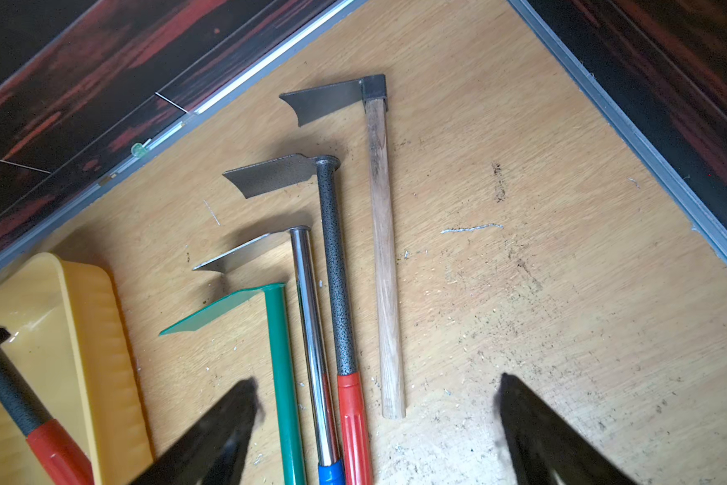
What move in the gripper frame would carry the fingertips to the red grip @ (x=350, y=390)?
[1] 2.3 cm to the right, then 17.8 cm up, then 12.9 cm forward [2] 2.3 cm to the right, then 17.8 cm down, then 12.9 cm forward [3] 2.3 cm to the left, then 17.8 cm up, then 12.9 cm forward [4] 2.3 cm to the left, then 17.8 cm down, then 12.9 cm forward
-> 4
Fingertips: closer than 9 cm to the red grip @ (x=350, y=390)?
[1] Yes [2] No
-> 2
